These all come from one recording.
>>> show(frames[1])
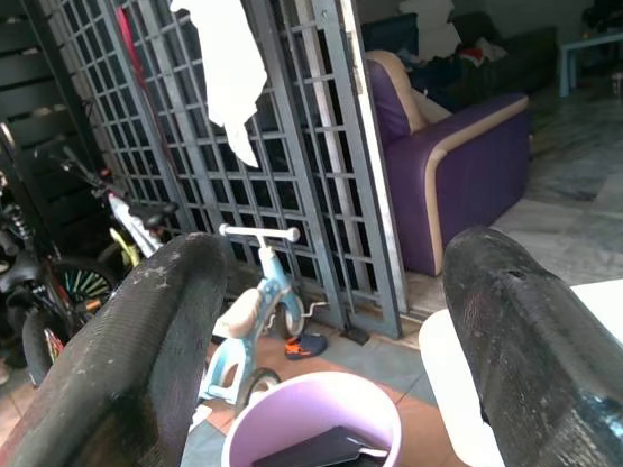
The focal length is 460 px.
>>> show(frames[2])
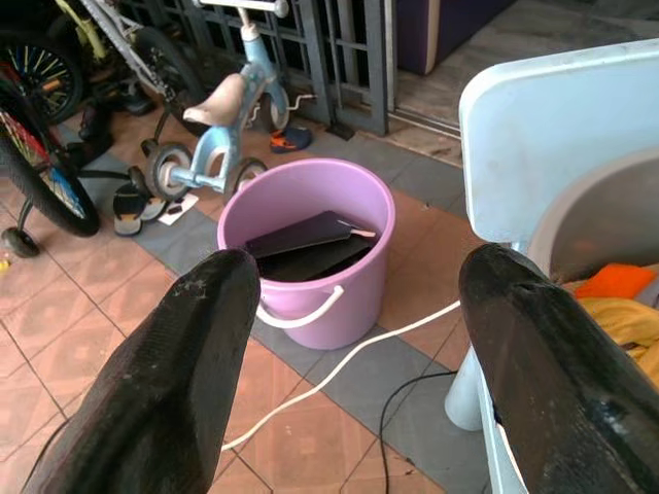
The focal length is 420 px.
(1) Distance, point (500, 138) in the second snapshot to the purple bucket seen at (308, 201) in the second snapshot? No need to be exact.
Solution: 0.6 metres.
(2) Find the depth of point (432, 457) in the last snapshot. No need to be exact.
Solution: 0.8 metres.
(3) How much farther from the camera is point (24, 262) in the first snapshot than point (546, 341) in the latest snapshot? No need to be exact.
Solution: 1.3 metres.
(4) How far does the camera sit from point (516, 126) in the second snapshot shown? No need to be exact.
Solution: 0.4 metres.
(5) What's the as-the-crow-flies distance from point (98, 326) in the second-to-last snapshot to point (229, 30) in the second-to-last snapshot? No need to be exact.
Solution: 1.3 metres.
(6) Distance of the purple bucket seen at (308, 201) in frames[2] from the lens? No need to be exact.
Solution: 0.9 metres.
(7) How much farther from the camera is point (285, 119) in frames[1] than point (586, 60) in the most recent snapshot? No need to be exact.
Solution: 1.0 metres.
